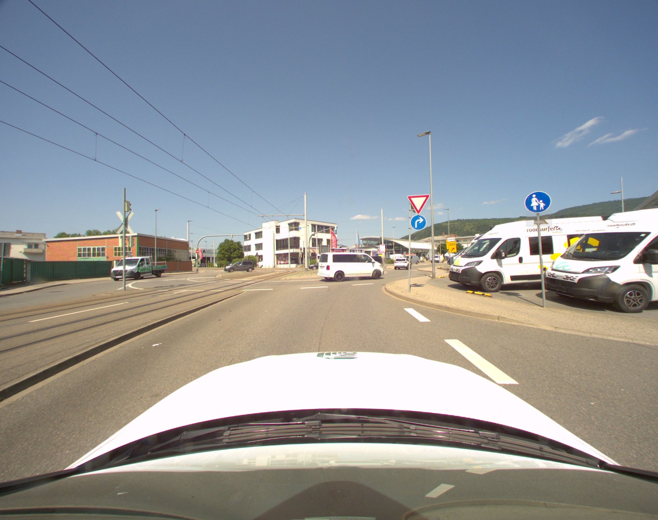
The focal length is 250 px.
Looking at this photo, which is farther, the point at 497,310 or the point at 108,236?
the point at 108,236

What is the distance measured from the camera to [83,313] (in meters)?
7.18

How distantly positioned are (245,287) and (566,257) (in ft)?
47.5

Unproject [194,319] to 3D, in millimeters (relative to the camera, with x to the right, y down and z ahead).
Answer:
(-3786, 1619, 6695)

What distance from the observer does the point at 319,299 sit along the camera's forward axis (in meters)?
9.33

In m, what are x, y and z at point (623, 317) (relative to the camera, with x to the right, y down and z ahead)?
(6.92, 1.37, 5.88)

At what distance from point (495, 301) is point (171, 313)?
379 inches

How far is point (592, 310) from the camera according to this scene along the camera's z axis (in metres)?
6.49

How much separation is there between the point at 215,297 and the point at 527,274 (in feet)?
39.6

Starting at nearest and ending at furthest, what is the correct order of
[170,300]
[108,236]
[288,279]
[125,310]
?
[125,310] → [170,300] → [288,279] → [108,236]

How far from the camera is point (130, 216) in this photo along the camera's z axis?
13413 mm

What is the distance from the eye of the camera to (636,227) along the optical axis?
6522 millimetres

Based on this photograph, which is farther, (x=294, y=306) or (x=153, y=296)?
(x=153, y=296)

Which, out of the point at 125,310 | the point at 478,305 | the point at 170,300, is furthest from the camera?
the point at 170,300

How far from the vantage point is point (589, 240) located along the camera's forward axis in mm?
7475

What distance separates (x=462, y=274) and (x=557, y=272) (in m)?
2.78

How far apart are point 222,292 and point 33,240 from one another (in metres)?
82.3

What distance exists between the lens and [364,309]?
7497 millimetres

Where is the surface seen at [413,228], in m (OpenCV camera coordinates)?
(3.15, -1.15, 9.69)

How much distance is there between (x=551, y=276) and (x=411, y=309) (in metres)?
4.38

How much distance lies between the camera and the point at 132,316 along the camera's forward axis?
6.78 meters

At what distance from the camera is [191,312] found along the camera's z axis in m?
7.45

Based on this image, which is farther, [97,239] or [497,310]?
[97,239]
